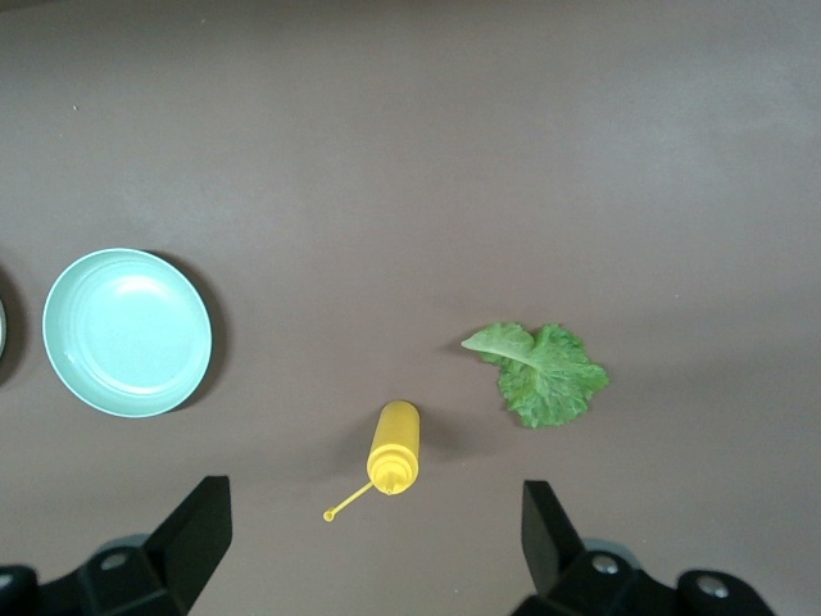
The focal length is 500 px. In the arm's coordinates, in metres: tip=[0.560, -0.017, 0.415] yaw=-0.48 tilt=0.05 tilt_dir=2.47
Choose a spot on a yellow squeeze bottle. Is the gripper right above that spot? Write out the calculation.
Yellow squeeze bottle: at (394, 449)
Spot straight below the gripper: (419, 323)
Offset right in the image ≈ -0.020 m
Offset up in the image ≈ -0.098 m
Image right, in the arm's axes = (cos(yaw), sin(yaw)) = (cos(-0.48), sin(-0.48)) = (0.887, -0.462)
Image up, in the arm's axes = (-sin(yaw), cos(yaw)) = (0.462, 0.887)
Move = offset right · image right + offset up · image up = -0.020 · (0.887, -0.462) + (-0.098) · (0.462, 0.887) = (-0.063, -0.078) m
New position = tip + move = (0.560, -0.017) + (-0.063, -0.078) = (0.497, -0.095) m
Length of the move = √((-0.063)² + (-0.078)²) = 0.100 m
Lined up (within 0.02 m)? 0.100 ≥ 0.02, so no
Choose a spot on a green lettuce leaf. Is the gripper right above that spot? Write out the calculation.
Green lettuce leaf: at (548, 379)
Spot straight below the gripper: (419, 323)
Offset right in the image ≈ 0.146 m
Offset up in the image ≈ -0.064 m
Image right, in the arm's axes = (cos(yaw), sin(yaw)) = (cos(-0.48), sin(-0.48)) = (0.887, -0.462)
Image up, in the arm's axes = (-sin(yaw), cos(yaw)) = (0.462, 0.887)
Move = offset right · image right + offset up · image up = 0.146 · (0.887, -0.462) + (-0.064) · (0.462, 0.887) = (0.100, -0.124) m
New position = tip + move = (0.560, -0.017) + (0.100, -0.124) = (0.660, -0.141) m
Length of the move = √(0.100² + (-0.124)²) = 0.159 m
Lined up (within 0.02 m)? 0.159 ≥ 0.02, so no
